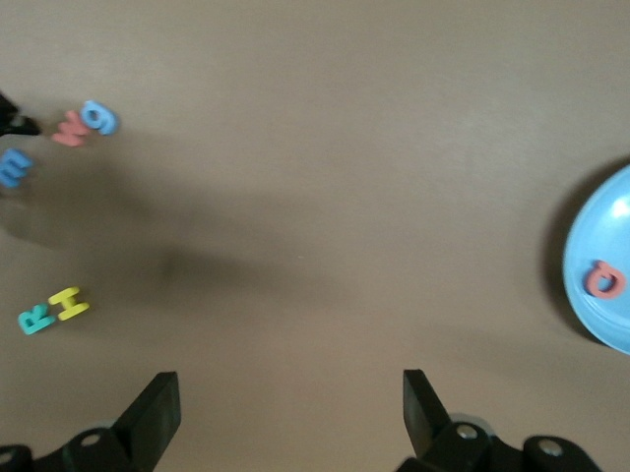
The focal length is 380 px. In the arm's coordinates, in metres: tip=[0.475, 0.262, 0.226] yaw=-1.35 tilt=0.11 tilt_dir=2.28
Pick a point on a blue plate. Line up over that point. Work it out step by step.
Blue plate: at (600, 230)
Going straight down, the gripper lands at: (326, 258)
Error right in the picture ≈ 0.260 m
Error up in the picture ≈ 0.031 m
Picture right, in the arm's axes = (cos(yaw), sin(yaw)) = (cos(-1.35), sin(-1.35)) = (0.219, -0.976)
Picture up, in the arm's axes = (-sin(yaw), cos(yaw)) = (0.976, 0.219)
Move = error right × picture right + error up × picture up = 0.260 × (0.219, -0.976) + 0.031 × (0.976, 0.219) = (0.087, -0.247) m
Target = tip + move = (0.475, 0.262) + (0.087, -0.247) = (0.562, 0.015) m
Length of the move = √(0.087² + (-0.247)²) = 0.262 m
Lined up to begin with (within 0.02 m)? 0.262 ≥ 0.02, so no
